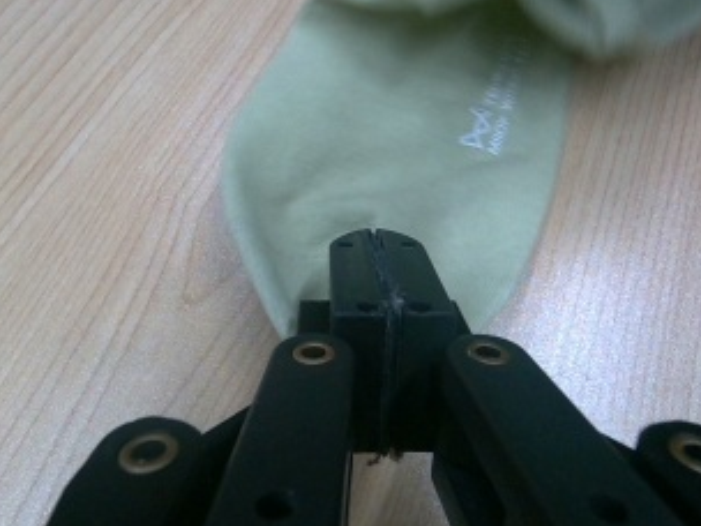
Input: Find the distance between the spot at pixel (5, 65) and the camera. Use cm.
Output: The depth is 14.6 centimetres.
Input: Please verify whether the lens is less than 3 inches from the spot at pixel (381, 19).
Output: No.
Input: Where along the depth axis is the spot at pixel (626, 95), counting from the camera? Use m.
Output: I'd say 0.138 metres.
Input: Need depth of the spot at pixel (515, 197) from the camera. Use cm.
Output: Close to 11.0 centimetres.
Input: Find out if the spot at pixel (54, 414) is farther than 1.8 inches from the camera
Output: Yes.
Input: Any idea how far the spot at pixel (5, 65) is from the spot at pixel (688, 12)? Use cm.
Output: About 20.0 centimetres, straight-line.
